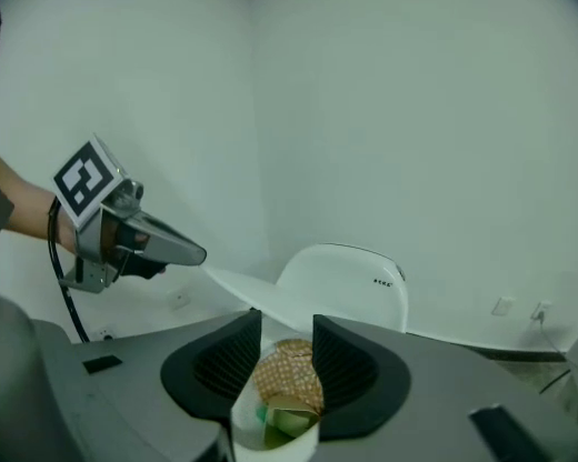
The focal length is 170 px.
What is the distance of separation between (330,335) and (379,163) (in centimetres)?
60.6

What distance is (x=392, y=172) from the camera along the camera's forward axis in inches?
19.75

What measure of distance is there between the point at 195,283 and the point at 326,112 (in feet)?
2.89

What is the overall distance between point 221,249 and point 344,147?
67.5 cm

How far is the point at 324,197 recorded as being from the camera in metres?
0.69

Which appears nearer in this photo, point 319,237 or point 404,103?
point 404,103

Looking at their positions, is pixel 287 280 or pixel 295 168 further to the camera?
pixel 295 168

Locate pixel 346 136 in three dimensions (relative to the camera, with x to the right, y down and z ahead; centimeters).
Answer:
(21.2, -35.6, 55.6)

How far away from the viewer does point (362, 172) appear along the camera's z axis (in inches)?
22.26

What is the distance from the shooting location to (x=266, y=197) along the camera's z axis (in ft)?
2.94

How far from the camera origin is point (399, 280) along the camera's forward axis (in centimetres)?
34.2

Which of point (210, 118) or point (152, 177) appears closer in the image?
point (152, 177)

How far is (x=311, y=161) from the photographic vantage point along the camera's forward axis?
67.5 cm

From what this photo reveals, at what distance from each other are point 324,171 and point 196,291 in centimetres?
74.3

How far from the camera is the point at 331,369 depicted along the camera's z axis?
0.247 feet

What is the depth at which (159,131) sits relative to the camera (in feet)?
1.45

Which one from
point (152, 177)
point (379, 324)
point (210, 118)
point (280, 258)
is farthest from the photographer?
point (280, 258)

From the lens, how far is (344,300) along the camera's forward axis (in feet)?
1.35

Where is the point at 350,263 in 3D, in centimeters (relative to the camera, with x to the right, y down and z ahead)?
(15.8, 8.4, 40.8)

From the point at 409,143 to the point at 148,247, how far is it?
26.77 inches

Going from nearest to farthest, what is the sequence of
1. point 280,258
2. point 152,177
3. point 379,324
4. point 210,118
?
point 379,324 < point 152,177 < point 210,118 < point 280,258

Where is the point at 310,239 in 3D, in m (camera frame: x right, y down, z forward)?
(0.105, 0.041, 0.803)

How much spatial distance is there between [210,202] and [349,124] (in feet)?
2.06
